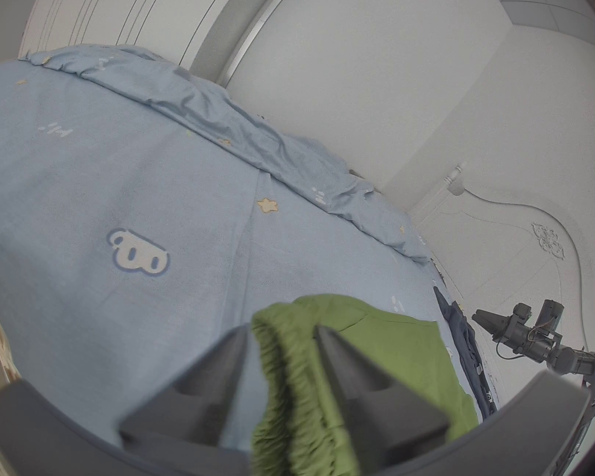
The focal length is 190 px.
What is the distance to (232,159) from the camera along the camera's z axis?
0.32m

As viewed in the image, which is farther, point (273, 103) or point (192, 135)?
point (273, 103)

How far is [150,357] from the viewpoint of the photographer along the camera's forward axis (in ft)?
0.27

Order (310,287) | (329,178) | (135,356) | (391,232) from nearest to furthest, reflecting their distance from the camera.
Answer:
(135,356), (310,287), (329,178), (391,232)

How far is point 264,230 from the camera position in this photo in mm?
236

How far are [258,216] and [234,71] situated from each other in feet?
4.26

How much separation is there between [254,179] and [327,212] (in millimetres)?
186

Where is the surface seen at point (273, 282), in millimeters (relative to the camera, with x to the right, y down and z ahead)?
(-24, 45, 189)

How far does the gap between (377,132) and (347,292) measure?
1488 mm

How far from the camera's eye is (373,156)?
4.722ft

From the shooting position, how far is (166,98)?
26.7 cm

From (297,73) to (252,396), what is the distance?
1.48m

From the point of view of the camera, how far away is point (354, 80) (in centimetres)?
105.1

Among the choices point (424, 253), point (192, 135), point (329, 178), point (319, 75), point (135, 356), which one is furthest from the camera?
point (319, 75)

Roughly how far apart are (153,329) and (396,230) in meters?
0.65

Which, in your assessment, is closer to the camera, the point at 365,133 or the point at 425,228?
the point at 425,228

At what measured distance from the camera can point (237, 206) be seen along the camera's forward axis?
0.23m

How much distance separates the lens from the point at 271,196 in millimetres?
310

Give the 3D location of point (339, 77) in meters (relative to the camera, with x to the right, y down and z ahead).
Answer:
(0.307, -1.086, 1.033)

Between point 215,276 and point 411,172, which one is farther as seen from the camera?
point 411,172

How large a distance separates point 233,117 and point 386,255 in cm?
50.5

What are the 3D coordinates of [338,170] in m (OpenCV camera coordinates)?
(0.126, -0.203, 0.551)

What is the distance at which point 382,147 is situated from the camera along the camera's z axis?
54.82 inches
